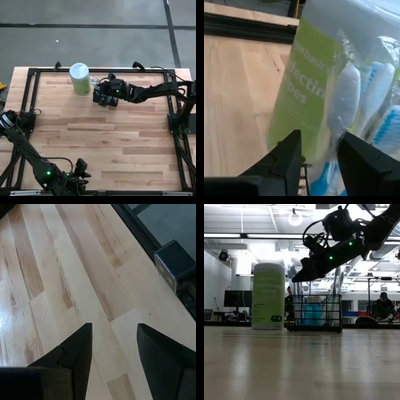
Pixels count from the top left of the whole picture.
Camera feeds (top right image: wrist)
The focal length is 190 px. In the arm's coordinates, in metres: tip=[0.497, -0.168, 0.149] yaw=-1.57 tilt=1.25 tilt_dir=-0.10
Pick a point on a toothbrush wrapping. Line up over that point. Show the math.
Toothbrush wrapping: at (330, 154)
Spot straight below the gripper: (321, 135)
Error right in the picture ≈ 0.006 m
Error up in the picture ≈ -0.009 m
Picture right, in the arm's axes = (cos(yaw), sin(yaw)) = (cos(-1.57), sin(-1.57)) = (0.001, -1.000)
Picture up, in the arm's axes = (-sin(yaw), cos(yaw)) = (1.000, 0.001)
Move = error right × picture right + error up × picture up = 0.006 × (0.001, -1.000) + (-0.009) × (1.000, 0.001) = (-0.009, -0.006) m
Target = tip + move = (0.497, -0.168) + (-0.009, -0.006) = (0.488, -0.174) m
Length of the move = √((-0.009)² + (-0.006)²) = 0.011 m
Lined up before the move (within 0.02 m)? 0.011 < 0.02, so yes
